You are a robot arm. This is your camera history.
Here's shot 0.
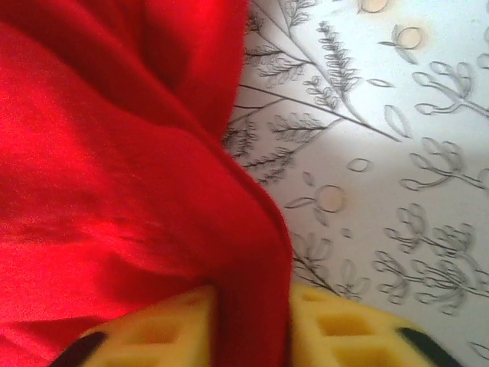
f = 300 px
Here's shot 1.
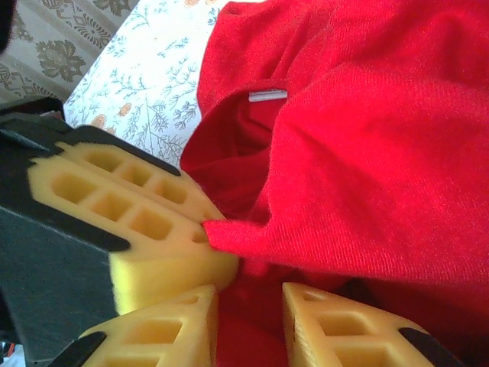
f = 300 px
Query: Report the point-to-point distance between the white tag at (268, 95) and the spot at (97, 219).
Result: About 124 mm.
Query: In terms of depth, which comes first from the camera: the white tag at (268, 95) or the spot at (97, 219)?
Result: The spot at (97, 219).
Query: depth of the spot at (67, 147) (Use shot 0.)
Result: About 90 mm.
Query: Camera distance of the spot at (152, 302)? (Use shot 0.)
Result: About 101 mm.
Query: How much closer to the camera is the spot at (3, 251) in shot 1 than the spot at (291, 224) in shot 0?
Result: 29 mm.
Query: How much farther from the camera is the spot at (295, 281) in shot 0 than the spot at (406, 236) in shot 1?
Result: 25 mm.
